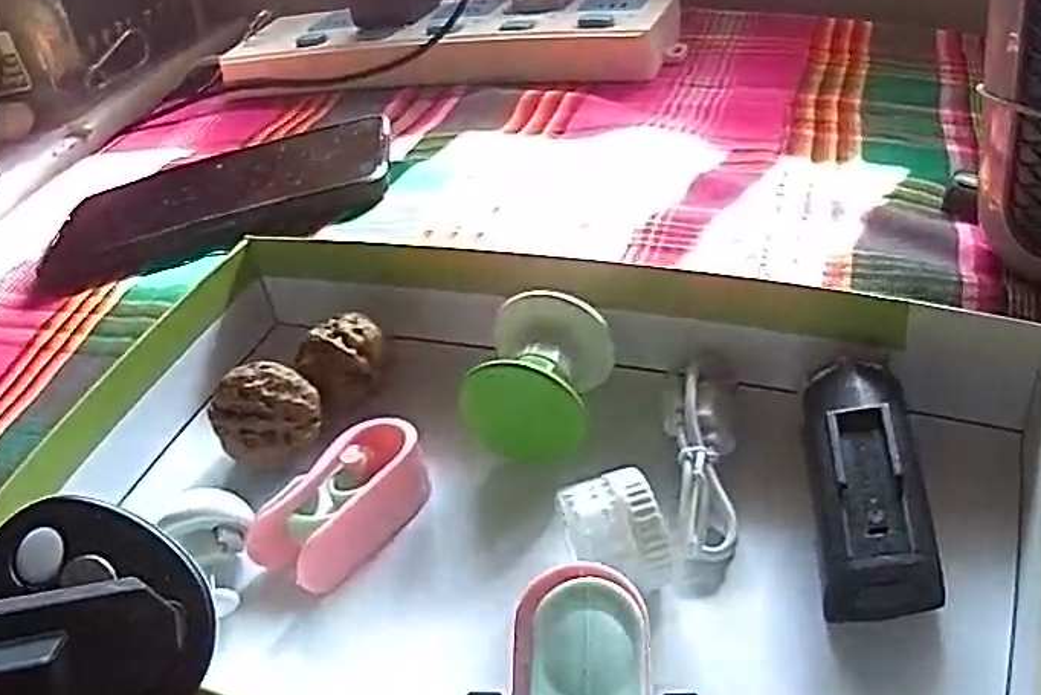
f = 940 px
Do you know how wide the pink holder located at (368, 478) is?
Options: 1.0 inches | 0.5 inches | 0.2 inches
1.0 inches
What depth does the camera see the pink holder located at (368, 478) at?
Options: 5.3 inches | 9.2 inches
9.2 inches
I'm curious how long the pink holder located at (368, 478) is.
Options: 3.2 inches | 5.4 inches | 1.1 inches | 1.9 inches
1.9 inches
